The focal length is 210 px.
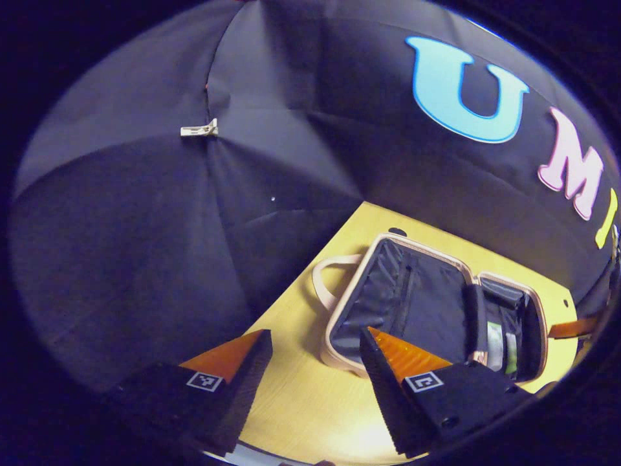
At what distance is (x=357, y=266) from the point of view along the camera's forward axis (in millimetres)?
397

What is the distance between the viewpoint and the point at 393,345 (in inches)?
4.04

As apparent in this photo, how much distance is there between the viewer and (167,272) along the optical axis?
0.40 metres

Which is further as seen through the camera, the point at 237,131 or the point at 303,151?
the point at 303,151

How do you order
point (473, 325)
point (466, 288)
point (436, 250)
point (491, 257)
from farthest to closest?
point (491, 257) → point (436, 250) → point (466, 288) → point (473, 325)

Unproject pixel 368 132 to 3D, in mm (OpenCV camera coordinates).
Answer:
(150, -302, 471)

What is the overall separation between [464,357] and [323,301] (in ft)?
0.82

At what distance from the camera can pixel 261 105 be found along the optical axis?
432 mm

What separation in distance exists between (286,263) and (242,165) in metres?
0.38

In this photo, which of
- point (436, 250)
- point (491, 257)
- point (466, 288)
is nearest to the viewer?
point (466, 288)

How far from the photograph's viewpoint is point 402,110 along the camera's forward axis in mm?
380

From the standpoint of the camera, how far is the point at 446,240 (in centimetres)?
54.4

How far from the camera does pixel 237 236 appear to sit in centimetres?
55.6

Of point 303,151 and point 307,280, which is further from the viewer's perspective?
point 303,151

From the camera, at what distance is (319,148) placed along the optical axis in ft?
1.80

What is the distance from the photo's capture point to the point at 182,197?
409mm

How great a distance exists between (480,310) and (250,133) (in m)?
0.66

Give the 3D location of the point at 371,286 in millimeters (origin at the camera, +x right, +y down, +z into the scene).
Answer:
(97, 97, 310)

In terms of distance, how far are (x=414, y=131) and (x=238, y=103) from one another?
444 mm

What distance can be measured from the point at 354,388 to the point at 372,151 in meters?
0.59

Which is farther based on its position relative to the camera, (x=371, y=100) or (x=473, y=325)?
(x=371, y=100)

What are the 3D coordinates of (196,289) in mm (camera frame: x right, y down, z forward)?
(-305, 168, 472)

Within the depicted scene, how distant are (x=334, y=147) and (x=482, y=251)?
615 millimetres
